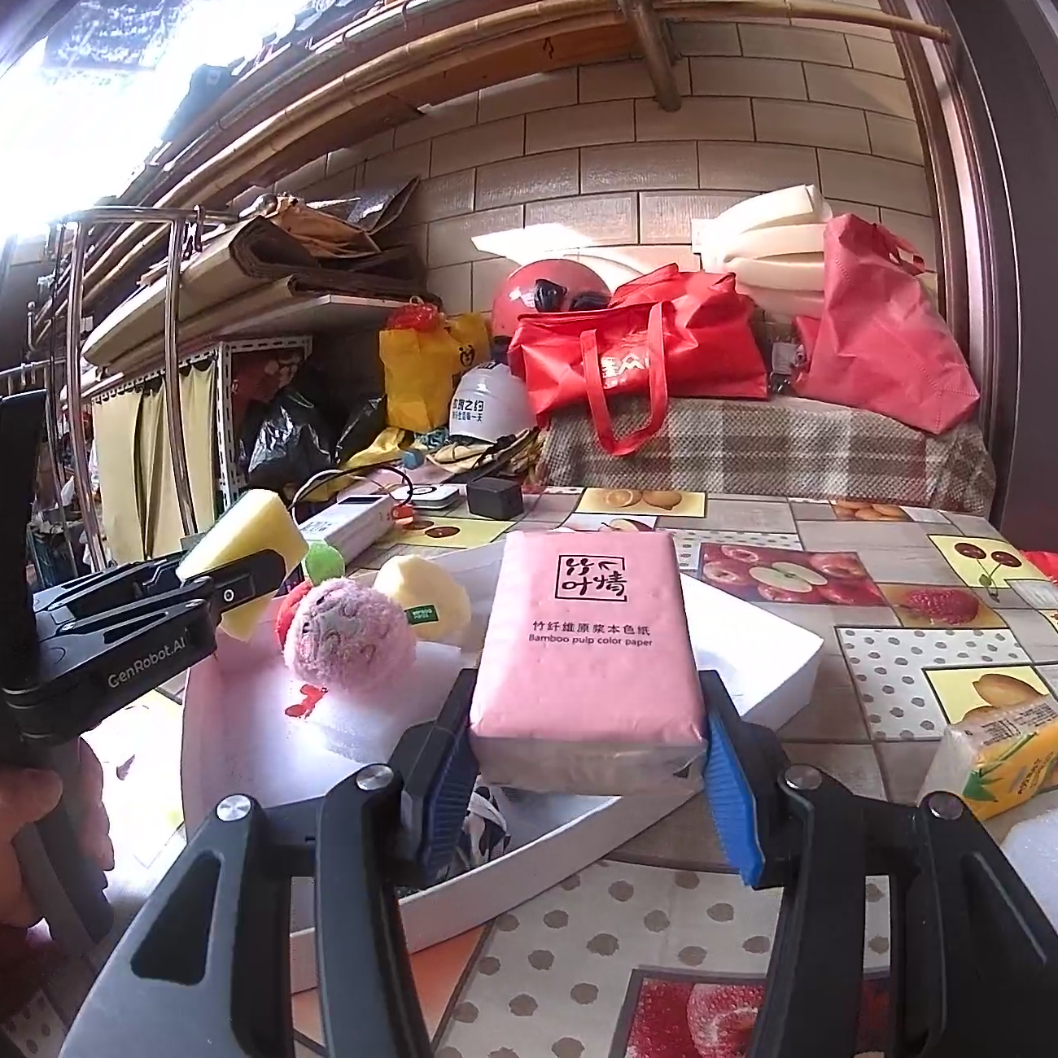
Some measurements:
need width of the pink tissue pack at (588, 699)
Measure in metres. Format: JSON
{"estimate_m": 0.05}
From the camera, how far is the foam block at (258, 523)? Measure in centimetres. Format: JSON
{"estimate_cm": 19}
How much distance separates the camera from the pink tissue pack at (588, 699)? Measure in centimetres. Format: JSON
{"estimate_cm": 10}
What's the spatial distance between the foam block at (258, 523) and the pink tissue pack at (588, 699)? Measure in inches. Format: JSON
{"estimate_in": 7}
